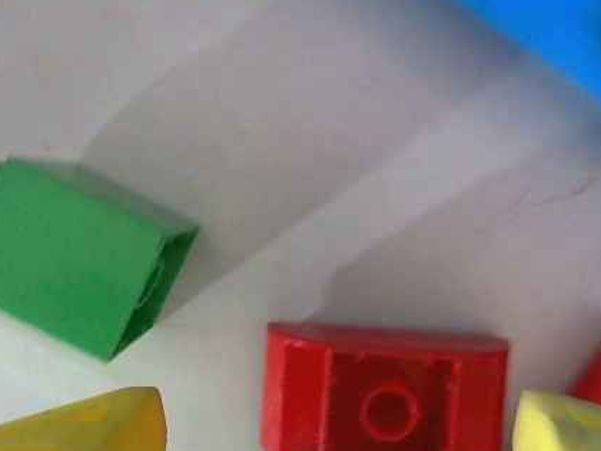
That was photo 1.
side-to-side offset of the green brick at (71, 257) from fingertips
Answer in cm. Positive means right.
-5.8
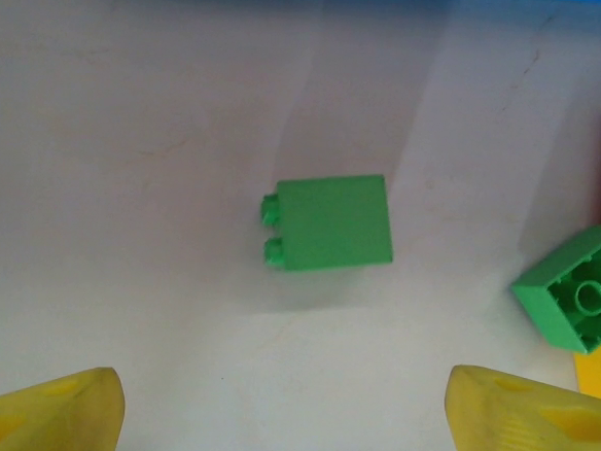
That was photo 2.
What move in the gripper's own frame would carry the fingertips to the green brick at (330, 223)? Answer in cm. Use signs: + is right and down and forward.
1.6, -1.6, 5.9
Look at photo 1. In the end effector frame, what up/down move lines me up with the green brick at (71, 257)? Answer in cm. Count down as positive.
-1.0
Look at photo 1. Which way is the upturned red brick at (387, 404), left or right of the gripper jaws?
right
